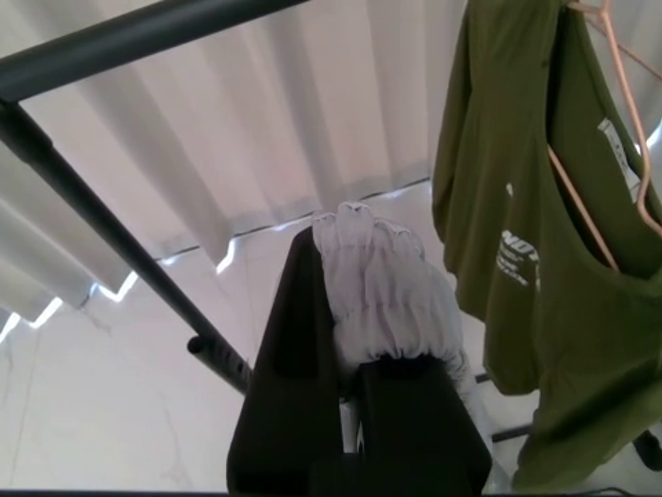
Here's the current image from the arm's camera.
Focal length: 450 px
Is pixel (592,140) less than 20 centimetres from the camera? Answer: Nope.
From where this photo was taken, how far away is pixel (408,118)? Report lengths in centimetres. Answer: About 134.1 centimetres.
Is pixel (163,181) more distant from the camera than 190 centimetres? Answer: Nope.
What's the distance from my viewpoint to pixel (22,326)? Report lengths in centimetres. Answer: About 155.2 centimetres.
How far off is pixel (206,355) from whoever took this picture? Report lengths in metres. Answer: About 0.569 metres.
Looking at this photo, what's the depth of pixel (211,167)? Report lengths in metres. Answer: About 1.322 metres.
